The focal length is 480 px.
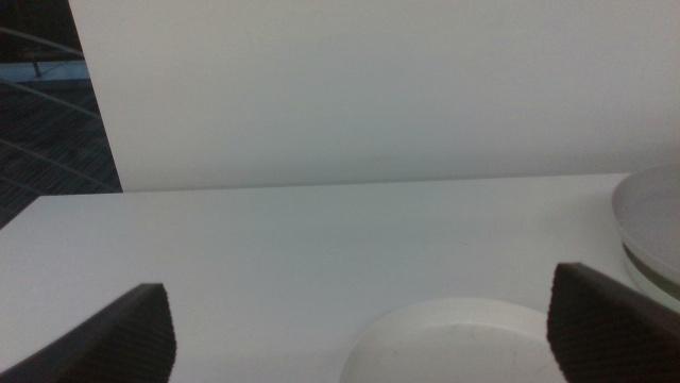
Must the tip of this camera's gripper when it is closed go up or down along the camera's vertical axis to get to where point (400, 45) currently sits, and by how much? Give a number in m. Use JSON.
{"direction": "up", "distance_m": 0.199}

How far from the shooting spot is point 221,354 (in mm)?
348

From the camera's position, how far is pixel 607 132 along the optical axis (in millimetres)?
613

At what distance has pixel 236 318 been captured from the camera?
1.252ft

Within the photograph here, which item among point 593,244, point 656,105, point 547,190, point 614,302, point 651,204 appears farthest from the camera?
point 656,105

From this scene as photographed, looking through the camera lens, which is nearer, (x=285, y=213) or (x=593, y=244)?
(x=593, y=244)

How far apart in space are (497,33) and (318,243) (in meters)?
0.315

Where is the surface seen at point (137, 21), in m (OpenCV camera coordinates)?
(-0.221, -0.186, 0.531)

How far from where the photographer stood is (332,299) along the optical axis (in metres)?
0.399

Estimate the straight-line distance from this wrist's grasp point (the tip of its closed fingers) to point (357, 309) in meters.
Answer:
0.275

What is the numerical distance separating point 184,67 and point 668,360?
558mm

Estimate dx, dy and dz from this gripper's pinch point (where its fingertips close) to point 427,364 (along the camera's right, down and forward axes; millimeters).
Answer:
(57, 88, 214)

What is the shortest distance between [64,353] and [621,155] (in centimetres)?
68.9

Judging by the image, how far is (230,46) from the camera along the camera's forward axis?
0.546m

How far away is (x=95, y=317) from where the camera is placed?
0.098 m

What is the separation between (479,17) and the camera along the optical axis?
54.0 centimetres

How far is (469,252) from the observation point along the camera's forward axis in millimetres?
451

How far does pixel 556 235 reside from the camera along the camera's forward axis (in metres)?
0.473

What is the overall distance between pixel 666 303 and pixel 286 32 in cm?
44.1

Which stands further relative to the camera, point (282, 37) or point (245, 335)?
point (282, 37)

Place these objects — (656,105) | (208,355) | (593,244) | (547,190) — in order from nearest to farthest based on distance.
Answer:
(208,355) < (593,244) < (547,190) < (656,105)

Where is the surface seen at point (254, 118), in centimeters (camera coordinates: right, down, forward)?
(-10.4, -8.9, 58.8)

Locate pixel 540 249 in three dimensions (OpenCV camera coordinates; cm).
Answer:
(18.8, 5.4, 45.3)

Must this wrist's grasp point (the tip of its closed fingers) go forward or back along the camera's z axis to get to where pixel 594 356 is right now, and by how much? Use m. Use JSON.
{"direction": "back", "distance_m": 0.018}

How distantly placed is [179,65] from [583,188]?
488 mm

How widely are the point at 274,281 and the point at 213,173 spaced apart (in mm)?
248

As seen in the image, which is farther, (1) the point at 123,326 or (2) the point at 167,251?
(2) the point at 167,251
